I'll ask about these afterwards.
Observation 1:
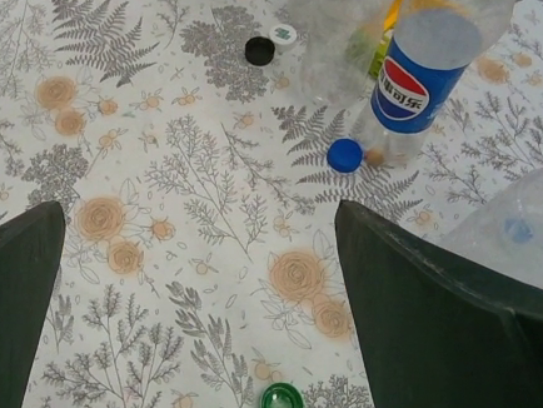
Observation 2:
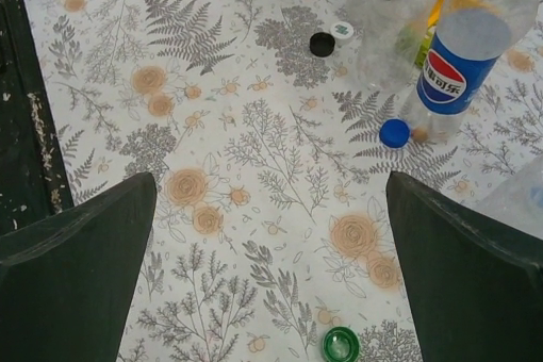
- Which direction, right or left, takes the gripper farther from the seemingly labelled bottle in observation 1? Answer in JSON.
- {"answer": "left"}
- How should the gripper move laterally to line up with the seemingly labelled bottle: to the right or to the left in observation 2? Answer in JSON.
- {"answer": "right"}
